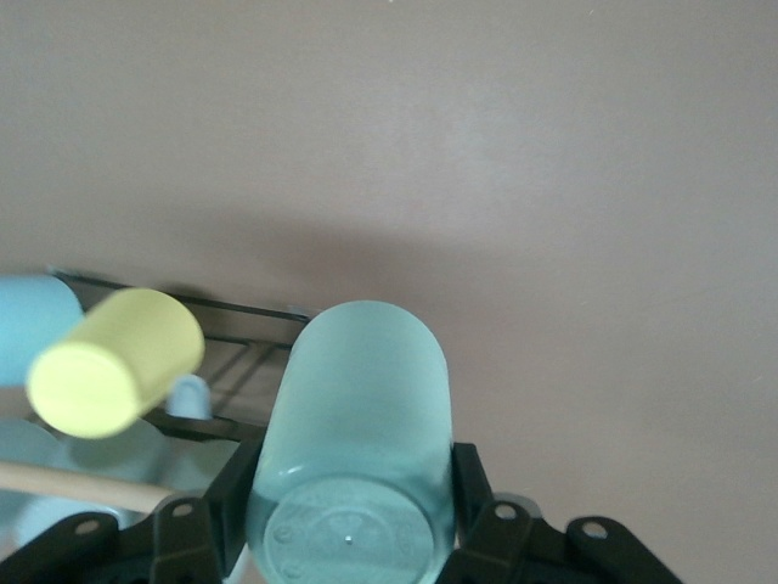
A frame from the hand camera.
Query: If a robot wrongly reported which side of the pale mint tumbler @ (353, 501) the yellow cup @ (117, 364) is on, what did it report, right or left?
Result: Right
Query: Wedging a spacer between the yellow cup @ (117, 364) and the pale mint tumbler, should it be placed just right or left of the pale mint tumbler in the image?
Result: Left
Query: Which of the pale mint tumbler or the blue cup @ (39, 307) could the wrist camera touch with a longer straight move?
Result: The blue cup
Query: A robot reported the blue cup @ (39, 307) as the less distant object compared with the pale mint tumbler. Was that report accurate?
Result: No
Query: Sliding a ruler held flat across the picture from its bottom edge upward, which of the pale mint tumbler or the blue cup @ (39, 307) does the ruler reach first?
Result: The pale mint tumbler
